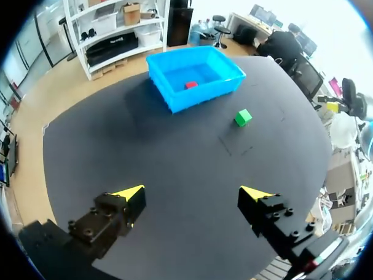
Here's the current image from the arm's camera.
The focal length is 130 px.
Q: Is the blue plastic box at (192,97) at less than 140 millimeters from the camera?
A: no
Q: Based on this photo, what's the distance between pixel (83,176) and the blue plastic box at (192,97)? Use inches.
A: 12.2 inches
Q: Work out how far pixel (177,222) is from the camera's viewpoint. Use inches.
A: 8.3 inches
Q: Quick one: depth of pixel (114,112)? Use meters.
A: 0.287 meters
